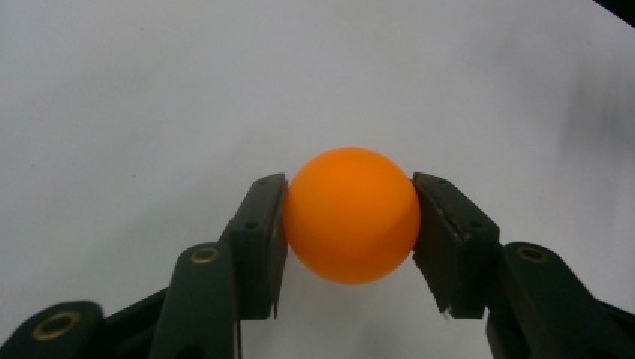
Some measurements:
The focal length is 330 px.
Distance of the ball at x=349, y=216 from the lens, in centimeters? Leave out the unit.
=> 7.2
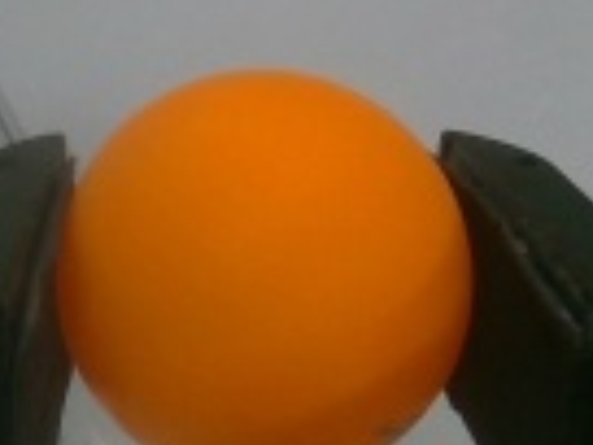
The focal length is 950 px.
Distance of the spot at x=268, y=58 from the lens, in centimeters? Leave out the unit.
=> 26.3
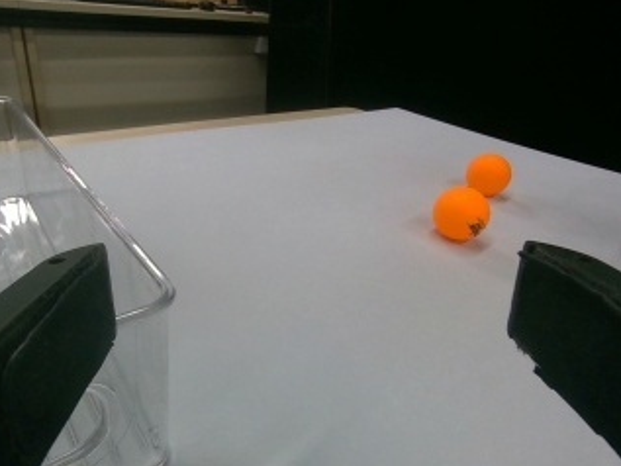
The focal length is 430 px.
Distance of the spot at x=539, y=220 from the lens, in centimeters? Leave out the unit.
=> 39.4
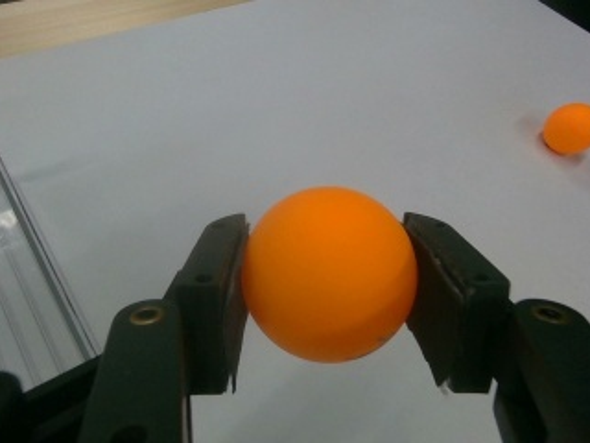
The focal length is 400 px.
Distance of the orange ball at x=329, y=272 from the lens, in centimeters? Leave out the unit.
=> 6.8
